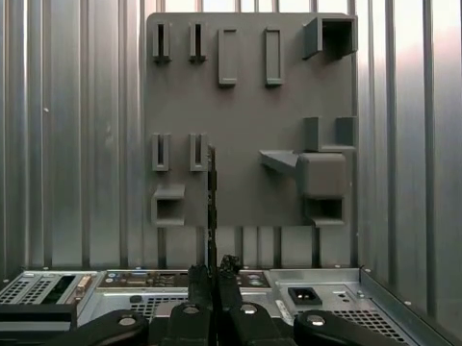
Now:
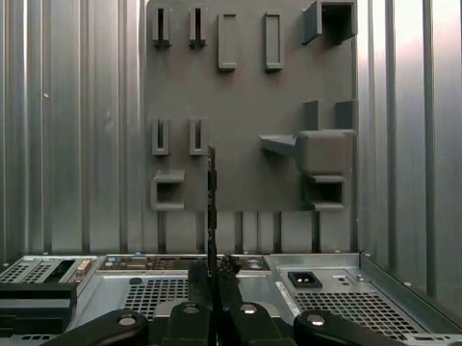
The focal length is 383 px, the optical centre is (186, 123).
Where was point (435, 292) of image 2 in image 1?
[435, 307]
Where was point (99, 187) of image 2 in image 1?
[99, 202]
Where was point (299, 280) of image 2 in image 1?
[300, 296]
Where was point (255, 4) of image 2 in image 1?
[255, 19]
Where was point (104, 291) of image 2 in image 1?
[104, 309]
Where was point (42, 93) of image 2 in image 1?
[42, 108]
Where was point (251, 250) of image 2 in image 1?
[251, 265]
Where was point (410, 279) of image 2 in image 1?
[410, 295]
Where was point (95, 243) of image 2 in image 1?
[95, 258]
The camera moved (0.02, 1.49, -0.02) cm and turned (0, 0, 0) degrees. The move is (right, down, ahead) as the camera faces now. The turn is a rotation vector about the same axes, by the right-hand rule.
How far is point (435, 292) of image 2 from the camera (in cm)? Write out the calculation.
Same point in image 1: (435, 307)
Lens distortion: too large to triangulate
Depth ≈ 38.7 cm
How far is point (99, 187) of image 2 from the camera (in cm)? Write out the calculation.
Same point in image 1: (99, 202)
Lens distortion: small
With the camera's turn undone = (99, 202) rotated by (0, 0, 0) degrees = (99, 202)
Disparity in y = 202 − 187 = 15 px
Pixels from centre = 202 − 123 = 79 px
Depth = (focal length × move down − pixels from centre × move ahead) ÷ disparity = (383 × 1.49 − 79 × (-0.02)) ÷ 15 = (570.67 − (-1.58)) ÷ 15 = 572.25 ÷ 15 = 38.1 cm
